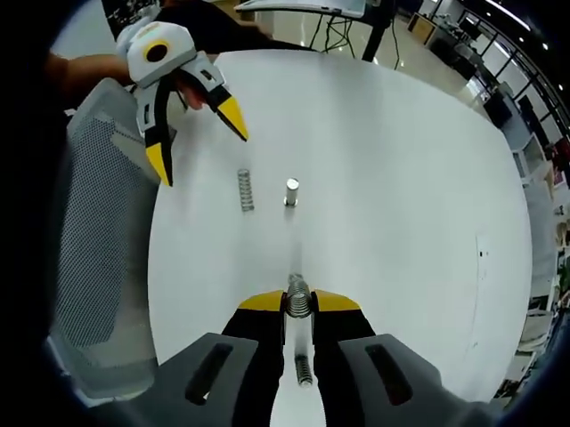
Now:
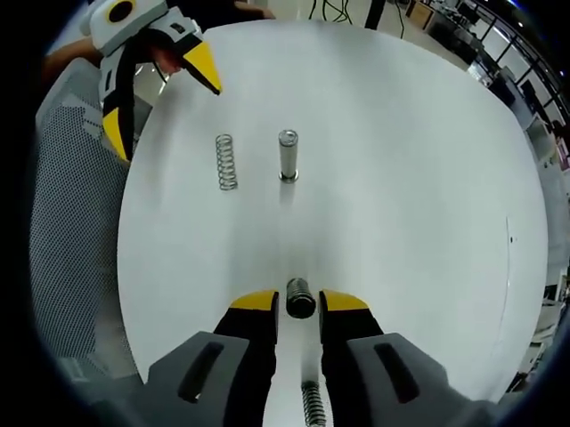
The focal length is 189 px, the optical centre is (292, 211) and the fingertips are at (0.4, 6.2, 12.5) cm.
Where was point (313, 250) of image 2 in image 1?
[307, 259]
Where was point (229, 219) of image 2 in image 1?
[247, 232]
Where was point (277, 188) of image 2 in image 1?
[282, 210]
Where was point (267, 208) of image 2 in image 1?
[274, 226]
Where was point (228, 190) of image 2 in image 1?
[247, 211]
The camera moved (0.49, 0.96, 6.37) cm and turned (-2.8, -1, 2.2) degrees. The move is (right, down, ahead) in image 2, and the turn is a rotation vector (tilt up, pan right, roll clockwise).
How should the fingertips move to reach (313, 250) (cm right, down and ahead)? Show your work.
In image 1: (307, 259)
Lens distortion: small
With the camera's turn undone = (307, 259) rotated by (2.8, 1, -2.2) degrees = (312, 249)
Shift in x = 312 - 313 = -1 px, too small to triangulate
Estimated depth ≈ 14.6 cm
Right of the camera = (x - centre x) · depth / focal length = (313 - 292) · 14.6 / 189 = 1.6 cm
Down from the camera = (y - centre y) · depth / focal length = (250 - 211) · 14.6 / 189 = 3.0 cm
From the fingertips = (right, down, depth) - fingertips = (1.6, 3.0, 14.6) - (0.4, 6.2, 12.5) = (1.2, -3.2, 2.1) cm
Is that point where the fingertips would close? no
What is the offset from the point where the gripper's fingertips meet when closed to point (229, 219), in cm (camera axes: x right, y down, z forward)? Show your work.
In image 1: (247, 232)
Lens distortion: small
With the camera's turn undone = (247, 232) rotated by (2.8, 1, -2.2) degrees = (251, 224)
Shift in x = 251 - 229 = 22 px
Pixels from centre = 251 - 292 = -41 px
Depth = (focal length · move right - pixels from centre · move ahead) / shift = (189 · 0.49 - (-41) · 6.37) / 22 = (92.61 - (-261.17)) / 22 = 353.78 / 22 = 16.1 cm
Right of the camera ≈ -5.6 cm
Down from the camera ≈ 0.7 cm
From the fingertips = (right, down, depth) - fingertips = (-5.6, 0.7, 16.1) - (0.4, 6.2, 12.5) = (-6.0, -5.5, 3.6) cm
Is that point where the fingertips would close? no
